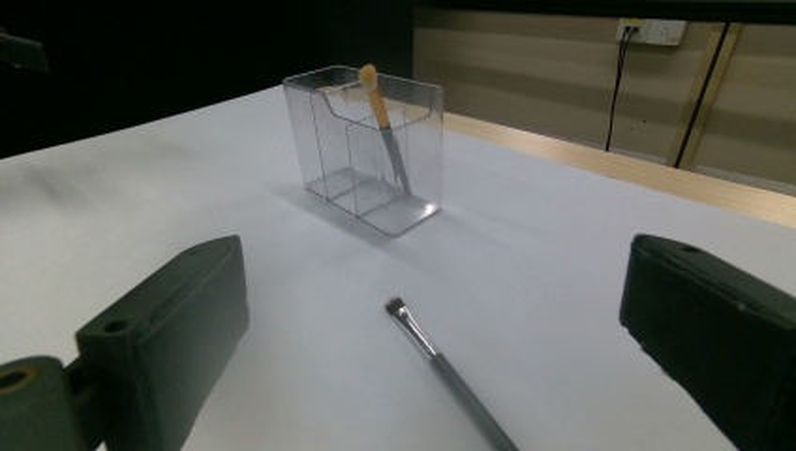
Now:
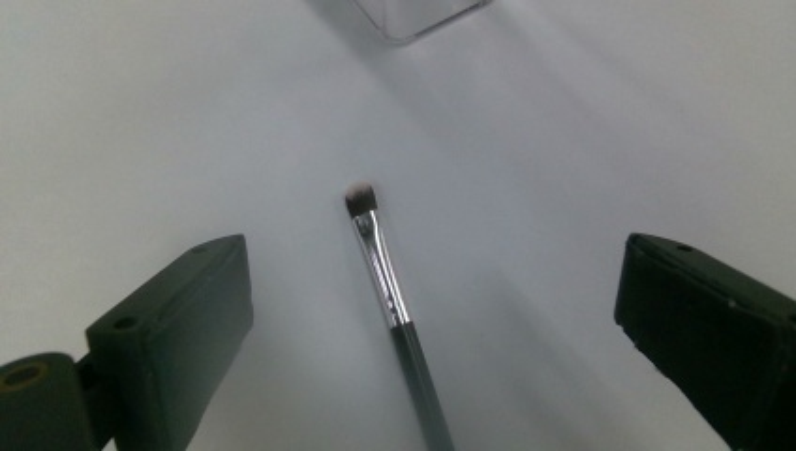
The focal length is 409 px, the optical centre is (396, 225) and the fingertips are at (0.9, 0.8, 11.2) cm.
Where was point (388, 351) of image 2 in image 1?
[431, 377]
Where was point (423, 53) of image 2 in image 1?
[409, 239]
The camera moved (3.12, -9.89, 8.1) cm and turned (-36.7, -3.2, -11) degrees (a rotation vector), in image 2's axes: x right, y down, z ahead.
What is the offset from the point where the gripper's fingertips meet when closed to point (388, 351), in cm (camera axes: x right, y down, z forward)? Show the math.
Same point in image 1: (431, 377)
Lens distortion: small
Corrected for the turn = (431, 377) rotated by (36.7, 3.2, 11) degrees = (450, 113)
Disparity in y = 113 − 351 = -238 px
Pixels from centre = 113 − 225 = -112 px
Depth = (focal length × move down − pixels from centre × move ahead) ÷ disparity = (409 × (-9.89) − (-112) × 8.1) ÷ (-238) = (-4045.01 − (-907.2)) ÷ (-238) = -3137.81 ÷ (-238) = 13.2 cm
Right of the camera = (x − centre x) × depth ÷ focal length = (388 − 396) × 13.2 ÷ 409 = -0.3 cm
Down from the camera = (y − centre y) × depth ÷ focal length = (351 − 225) × 13.2 ÷ 409 = 4.1 cm
Offset = (right, down, depth) − fingertips = (-0.3, 4.1, 13.2) − (0.9, 0.8, 11.2) = (-1.2, 3.3, 2.0) cm
Between the fingers? no
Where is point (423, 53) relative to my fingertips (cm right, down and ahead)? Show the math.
Same point in image 1: (409, 239)
Lens distortion: small
Corrected for the turn = (409, 239) rotated by (36.7, 3.2, 11) degrees = (464, -51)
Disparity in y = -51 − 53 = -104 px
Pixels from centre = -51 − 225 = -276 px
Depth = (focal length × move down − pixels from centre × move ahead) ÷ disparity = (409 × (-9.89) − (-276) × 8.1) ÷ (-104) = (-4045.01 − (-2235.6)) ÷ (-104) = -1809.41 ÷ (-104) = 17.4 cm
Right of the camera = (x − centre x) × depth ÷ focal length = (423 − 396) × 17.4 ÷ 409 = 1.1 cm
Down from the camera = (y − centre y) × depth ÷ focal length = (53 − 225) × 17.4 ÷ 409 = -7.3 cm
Offset = (right, down, depth) − fingertips = (1.1, -7.3, 17.4) − (0.9, 0.8, 11.2) = (0.2, -8.1, 6.2) cm
Between the fingers? no
